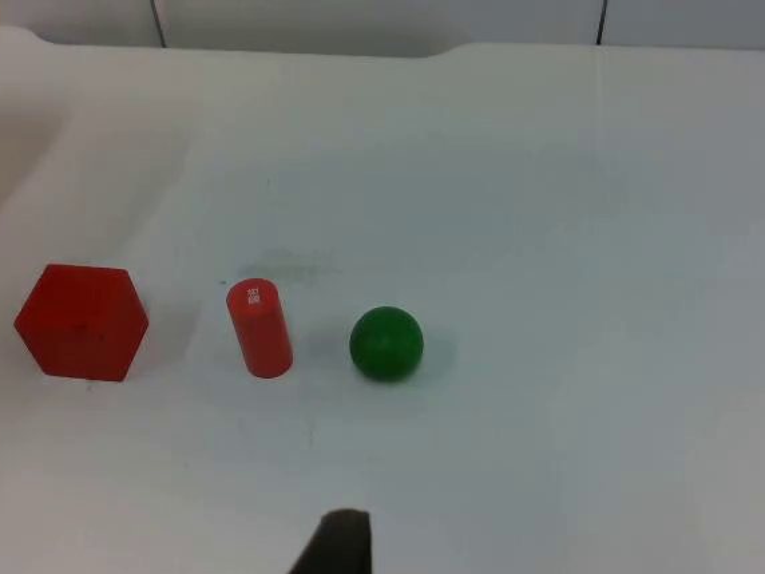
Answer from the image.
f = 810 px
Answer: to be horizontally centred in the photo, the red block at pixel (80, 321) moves right.
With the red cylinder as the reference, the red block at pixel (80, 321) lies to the left in the picture.
